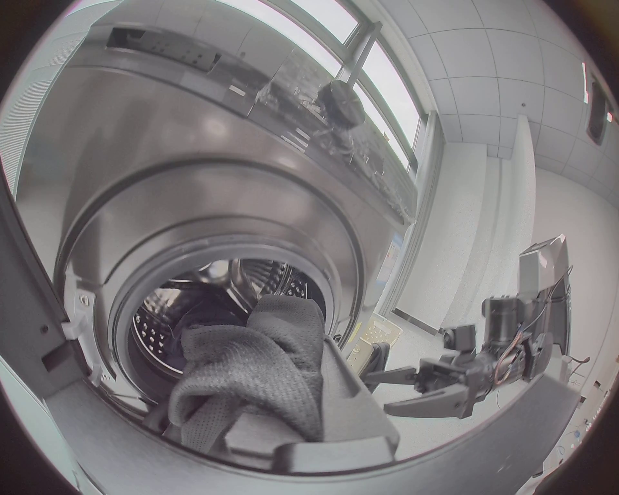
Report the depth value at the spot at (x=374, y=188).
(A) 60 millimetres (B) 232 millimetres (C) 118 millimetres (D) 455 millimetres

B

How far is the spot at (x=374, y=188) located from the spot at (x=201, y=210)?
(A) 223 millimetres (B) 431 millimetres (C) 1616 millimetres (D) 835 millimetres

A

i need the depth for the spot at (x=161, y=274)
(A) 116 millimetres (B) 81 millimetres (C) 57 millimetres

A

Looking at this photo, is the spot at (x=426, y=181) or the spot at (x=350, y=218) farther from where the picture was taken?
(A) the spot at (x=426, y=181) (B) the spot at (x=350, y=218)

A

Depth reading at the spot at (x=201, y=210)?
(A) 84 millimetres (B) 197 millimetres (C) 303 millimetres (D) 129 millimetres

D

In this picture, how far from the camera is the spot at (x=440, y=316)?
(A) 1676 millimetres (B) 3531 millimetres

A

